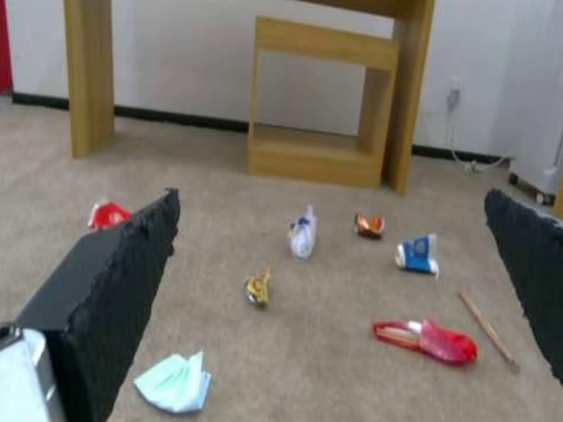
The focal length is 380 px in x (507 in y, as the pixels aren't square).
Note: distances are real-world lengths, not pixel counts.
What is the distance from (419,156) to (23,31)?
216.2 centimetres

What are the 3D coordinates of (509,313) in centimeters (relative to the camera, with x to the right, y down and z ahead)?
(59.9, 20.3, 93.3)

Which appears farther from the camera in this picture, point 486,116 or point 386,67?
point 486,116

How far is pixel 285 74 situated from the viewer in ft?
6.636

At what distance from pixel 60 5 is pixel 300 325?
5.920ft

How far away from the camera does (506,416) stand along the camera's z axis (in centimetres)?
66.2

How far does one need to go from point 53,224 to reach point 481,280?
121.6cm

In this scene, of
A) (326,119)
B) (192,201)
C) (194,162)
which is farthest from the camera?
(326,119)

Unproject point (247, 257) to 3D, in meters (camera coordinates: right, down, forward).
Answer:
(-0.089, 0.095, 1.014)

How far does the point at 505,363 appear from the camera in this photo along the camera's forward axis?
30.71 inches

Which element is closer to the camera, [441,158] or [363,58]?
[363,58]

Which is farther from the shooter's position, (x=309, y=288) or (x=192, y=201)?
(x=192, y=201)

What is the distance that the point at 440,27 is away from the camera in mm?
2005

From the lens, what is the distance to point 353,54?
145.4 centimetres

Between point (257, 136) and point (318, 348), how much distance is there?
102.5 cm

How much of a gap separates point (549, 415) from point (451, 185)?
3.998 ft

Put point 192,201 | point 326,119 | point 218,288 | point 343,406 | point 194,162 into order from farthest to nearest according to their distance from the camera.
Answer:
point 326,119 → point 194,162 → point 192,201 → point 218,288 → point 343,406

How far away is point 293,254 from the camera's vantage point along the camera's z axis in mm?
1047

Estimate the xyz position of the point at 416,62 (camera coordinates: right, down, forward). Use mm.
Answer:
(534, -442, 1427)

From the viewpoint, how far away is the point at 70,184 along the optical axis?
1.263 m

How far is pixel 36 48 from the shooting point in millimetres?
1907

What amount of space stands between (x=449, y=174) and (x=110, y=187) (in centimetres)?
161.0

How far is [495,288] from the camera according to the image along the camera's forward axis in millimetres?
1025
